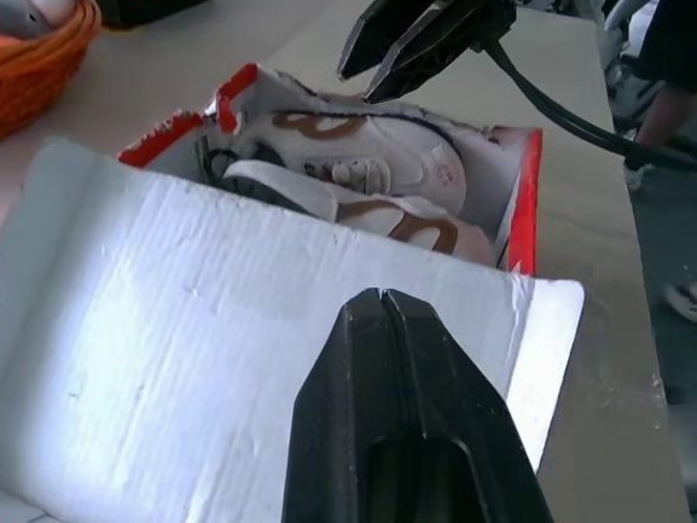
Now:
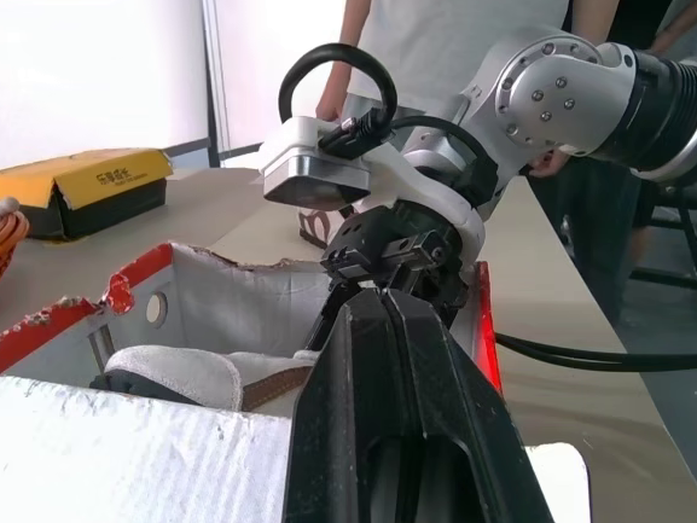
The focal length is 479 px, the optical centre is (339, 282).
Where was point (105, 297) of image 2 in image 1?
[209, 113]
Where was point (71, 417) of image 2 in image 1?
[224, 213]
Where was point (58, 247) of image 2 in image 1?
[115, 34]
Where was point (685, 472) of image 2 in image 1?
[644, 320]
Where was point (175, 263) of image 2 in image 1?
[257, 83]
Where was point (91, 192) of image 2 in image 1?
out of view
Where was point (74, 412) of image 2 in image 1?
[225, 209]
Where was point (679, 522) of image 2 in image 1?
[626, 350]
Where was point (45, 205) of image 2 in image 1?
out of view
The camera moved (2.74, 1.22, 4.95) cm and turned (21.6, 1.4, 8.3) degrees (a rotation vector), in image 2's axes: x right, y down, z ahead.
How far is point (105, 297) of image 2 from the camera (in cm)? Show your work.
In image 1: (209, 113)
Lens distortion: small
Without the rotation = (209, 113) rotated by (-21.6, -1.4, -8.3) degrees = (194, 319)
Shift in x = 194 - 105 = 89 px
Pixels from centre = 194 - 339 = -145 px
Depth = (focal length * move right - pixels from centre * move ahead) / shift = (479 * 2.74 - (-145) * 4.95) / 89 = (1312.46 - (-717.75)) / 89 = 2030.21 / 89 = 22.8 cm
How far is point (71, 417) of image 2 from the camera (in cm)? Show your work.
In image 1: (224, 213)
Lens distortion: small
Without the rotation = (224, 213) rotated by (-21.6, -1.4, -8.3) degrees = (213, 415)
Shift in x = 213 - 71 = 142 px
Pixels from centre = 213 - 339 = -126 px
Depth = (focal length * move right - pixels from centre * move ahead) / shift = (479 * 2.74 - (-126) * 4.95) / 142 = (1312.46 - (-623.7)) / 142 = 1936.16 / 142 = 13.6 cm
